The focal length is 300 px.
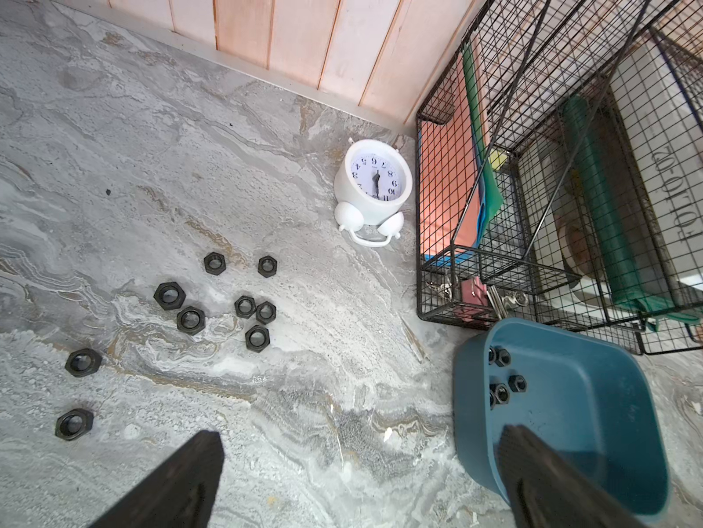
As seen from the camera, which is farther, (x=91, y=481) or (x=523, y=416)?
(x=523, y=416)

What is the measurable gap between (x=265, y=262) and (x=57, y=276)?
160mm

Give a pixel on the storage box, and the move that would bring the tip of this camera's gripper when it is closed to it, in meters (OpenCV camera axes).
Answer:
(586,411), offset (0.299, 0.125, 0.270)

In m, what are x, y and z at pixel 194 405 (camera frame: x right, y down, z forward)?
(-0.127, 0.109, 0.244)

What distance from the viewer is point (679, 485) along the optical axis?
379 mm

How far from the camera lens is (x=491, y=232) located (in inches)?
16.43

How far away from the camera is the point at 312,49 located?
1.274 feet

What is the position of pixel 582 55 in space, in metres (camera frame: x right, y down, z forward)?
(0.290, -0.243, 0.364)

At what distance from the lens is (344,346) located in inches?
11.77

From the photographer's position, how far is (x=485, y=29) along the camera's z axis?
0.342m

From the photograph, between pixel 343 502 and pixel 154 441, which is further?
pixel 343 502

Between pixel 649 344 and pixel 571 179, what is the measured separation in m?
0.290

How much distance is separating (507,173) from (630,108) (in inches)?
6.38

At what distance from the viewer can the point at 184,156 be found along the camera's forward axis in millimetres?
314

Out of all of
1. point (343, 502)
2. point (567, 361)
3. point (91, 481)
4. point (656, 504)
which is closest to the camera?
point (91, 481)

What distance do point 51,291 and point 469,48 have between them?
0.457m

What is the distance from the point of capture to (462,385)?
11.70 inches

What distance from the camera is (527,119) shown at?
44.1 cm

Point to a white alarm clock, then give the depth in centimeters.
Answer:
(373, 182), 34.7 centimeters
